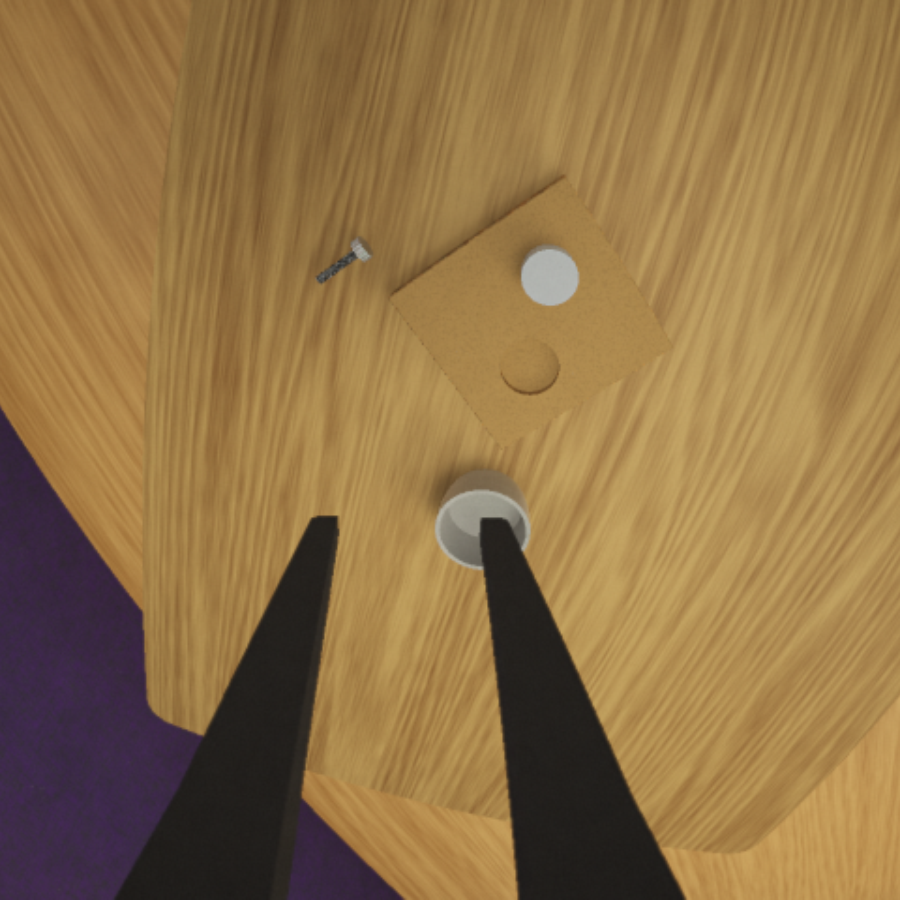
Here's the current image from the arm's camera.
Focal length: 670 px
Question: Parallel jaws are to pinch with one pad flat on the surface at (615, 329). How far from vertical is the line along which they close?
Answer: around 0 degrees

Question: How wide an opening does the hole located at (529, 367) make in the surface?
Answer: around 0.023 meters

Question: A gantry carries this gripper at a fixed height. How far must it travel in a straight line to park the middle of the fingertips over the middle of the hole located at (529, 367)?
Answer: around 0.032 meters

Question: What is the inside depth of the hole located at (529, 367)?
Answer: around 0.004 meters

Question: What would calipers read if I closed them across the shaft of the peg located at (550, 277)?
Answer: around 0.020 meters

